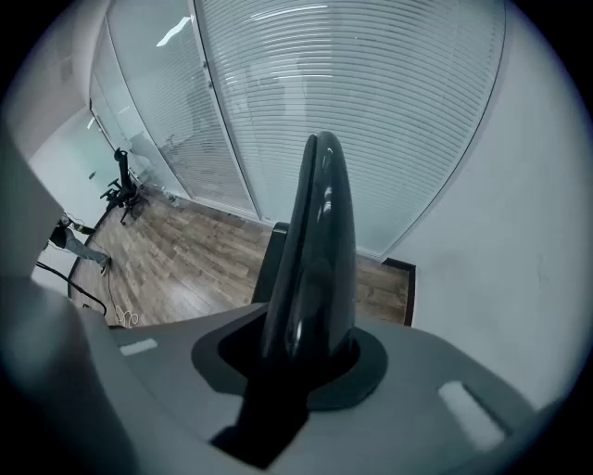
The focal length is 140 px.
Operator: For this image, determine the depth of the surface at column 191, row 185.
Robot: Estimated at 1.363 m.
Operator: depth of the surface at column 370, row 163
Robot: Its depth is about 0.554 m.
Operator: Check whether the distance from the camera to the surface at column 182, row 175 is below 1 m. Reply YES or NO.
Robot: NO
